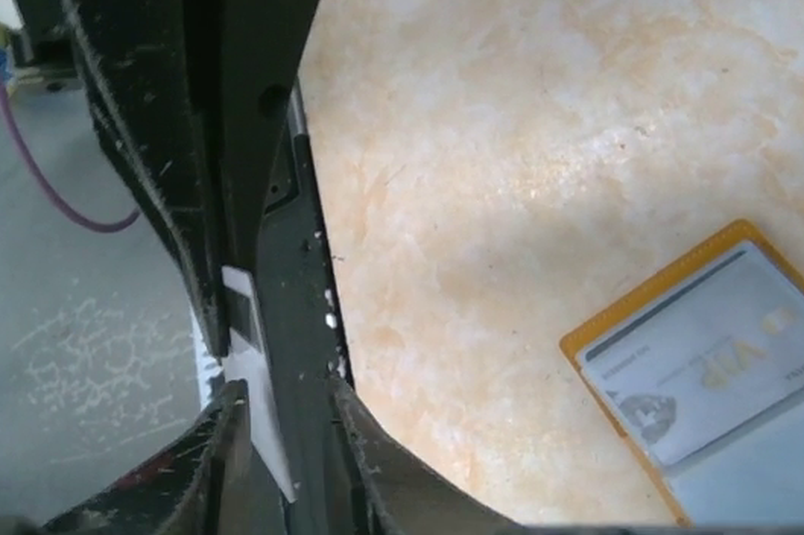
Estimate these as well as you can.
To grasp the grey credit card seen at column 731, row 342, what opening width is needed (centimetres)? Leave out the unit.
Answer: 6.4
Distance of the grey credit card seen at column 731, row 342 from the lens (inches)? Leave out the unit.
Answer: 11.4
